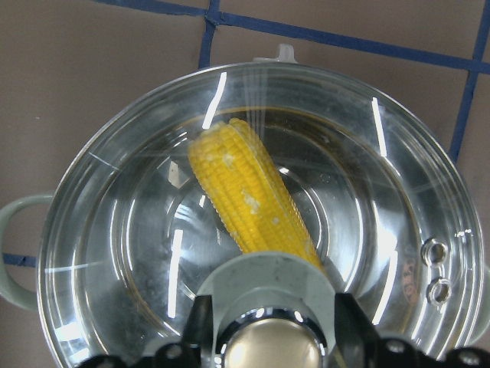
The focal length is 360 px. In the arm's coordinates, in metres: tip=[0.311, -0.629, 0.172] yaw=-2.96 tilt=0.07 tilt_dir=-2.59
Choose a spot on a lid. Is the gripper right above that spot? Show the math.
Lid: at (136, 237)
Spot straight below the gripper: (272, 312)
Gap right in the picture: about -0.084 m
Gap up in the picture: about 0.014 m
Picture right, in the arm's axes = (cos(yaw), sin(yaw)) = (cos(-2.96), sin(-2.96)) = (-0.984, -0.181)
Picture up, in the arm's axes = (-sin(yaw), cos(yaw)) = (0.181, -0.984)
Move = gap right * picture right + gap up * picture up = -0.084 * (-0.984, -0.181) + 0.014 * (0.181, -0.984) = (0.085, 0.001) m
Target = tip + move = (0.311, -0.629) + (0.085, 0.001) = (0.396, -0.628) m
Length of the move = sqrt(0.085^2 + 0.001^2) = 0.085 m
Lined up (within 0.02 m)? 0.085 >= 0.02, so no
